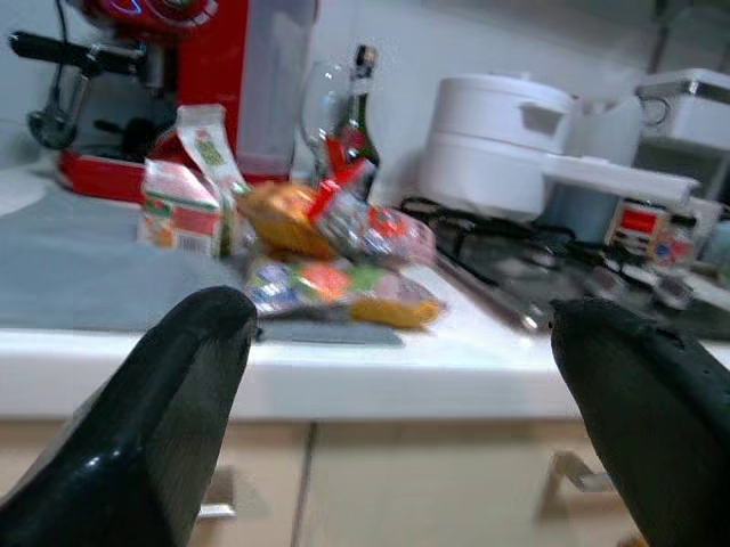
[INFO] more remote of the dark bottle @ (x=359, y=108) and the white pot @ (x=509, y=137): the dark bottle
[INFO] the point at (x=584, y=42) vs the point at (x=53, y=323) farther: the point at (x=584, y=42)
[INFO] depth at the point at (x=240, y=492): 27.3 centimetres
[INFO] the point at (x=313, y=399) z distance from camera: 24.6 centimetres
[INFO] measured depth of the point at (x=332, y=388): 24.7 centimetres
[INFO] the point at (x=314, y=411) z-depth: 24.9 centimetres
[INFO] the point at (x=590, y=276) observed depth: 39.1 centimetres
